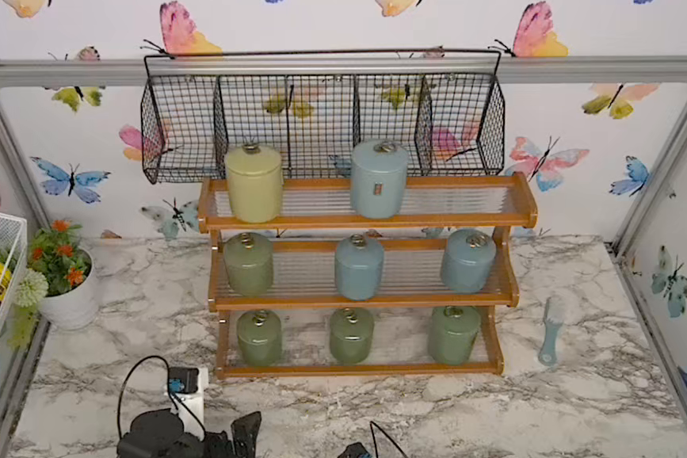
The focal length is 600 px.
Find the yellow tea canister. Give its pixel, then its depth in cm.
(255, 171), 80.9 cm
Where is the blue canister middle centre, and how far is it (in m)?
(359, 257), 0.914 m
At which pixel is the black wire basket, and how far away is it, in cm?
(446, 108), 99.0 cm
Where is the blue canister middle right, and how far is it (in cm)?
(467, 258), 91.6 cm
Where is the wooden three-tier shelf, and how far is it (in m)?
(326, 275), 0.961 m
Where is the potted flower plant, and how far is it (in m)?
(59, 284), 1.033 m
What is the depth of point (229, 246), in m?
0.931
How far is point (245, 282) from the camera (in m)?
0.940
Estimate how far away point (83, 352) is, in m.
1.087
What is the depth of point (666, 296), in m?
1.135
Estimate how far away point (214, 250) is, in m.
0.973
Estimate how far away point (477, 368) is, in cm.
101.9
